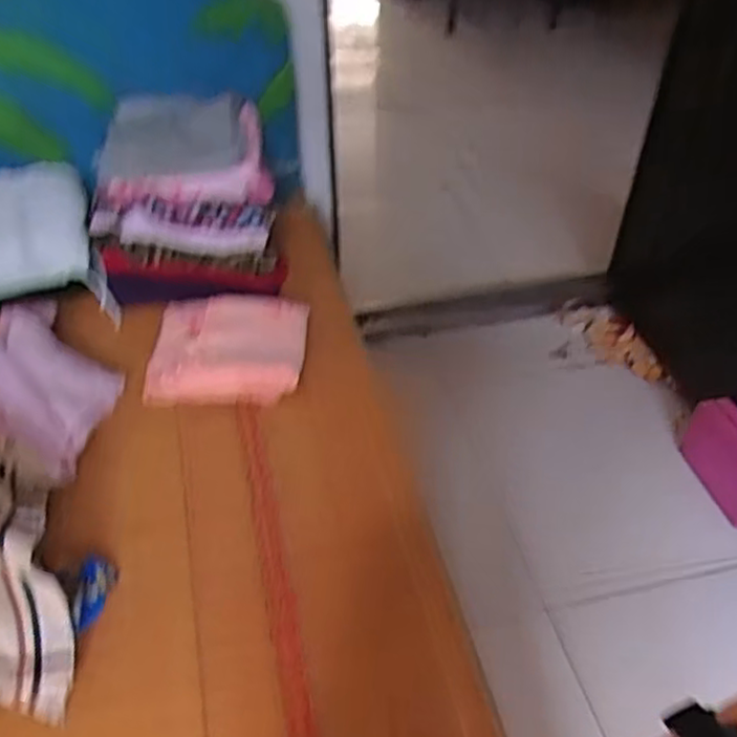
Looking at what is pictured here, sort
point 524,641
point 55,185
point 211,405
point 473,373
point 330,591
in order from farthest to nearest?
point 473,373
point 524,641
point 55,185
point 211,405
point 330,591

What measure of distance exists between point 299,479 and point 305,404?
11.4cm

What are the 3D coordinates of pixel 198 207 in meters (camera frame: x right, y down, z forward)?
(-0.221, -0.207, 0.999)

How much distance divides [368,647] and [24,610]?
1.031 feet

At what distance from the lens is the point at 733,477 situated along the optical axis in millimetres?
1519

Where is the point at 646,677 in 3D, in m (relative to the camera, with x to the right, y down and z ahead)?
(0.496, 0.551, 1.254)

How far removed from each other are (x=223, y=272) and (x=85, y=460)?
1.103 ft

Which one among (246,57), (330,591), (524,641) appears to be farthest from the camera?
(524,641)

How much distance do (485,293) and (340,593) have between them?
1.330 m

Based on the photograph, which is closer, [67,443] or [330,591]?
[330,591]

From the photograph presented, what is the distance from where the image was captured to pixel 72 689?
0.637 metres

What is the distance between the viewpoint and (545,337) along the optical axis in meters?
1.921

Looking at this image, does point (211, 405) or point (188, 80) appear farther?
point (188, 80)

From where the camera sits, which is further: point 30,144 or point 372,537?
point 30,144

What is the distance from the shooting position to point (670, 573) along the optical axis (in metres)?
1.376

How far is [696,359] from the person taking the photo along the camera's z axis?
5.974 ft

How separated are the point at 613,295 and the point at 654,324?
13.5 cm

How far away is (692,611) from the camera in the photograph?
1338mm

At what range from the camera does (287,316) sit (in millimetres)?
977

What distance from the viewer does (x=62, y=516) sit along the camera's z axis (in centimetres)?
77.7

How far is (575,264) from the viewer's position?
2783 mm

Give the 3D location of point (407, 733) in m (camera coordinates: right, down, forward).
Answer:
(0.037, 0.348, 0.672)

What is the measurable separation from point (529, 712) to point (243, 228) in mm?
894
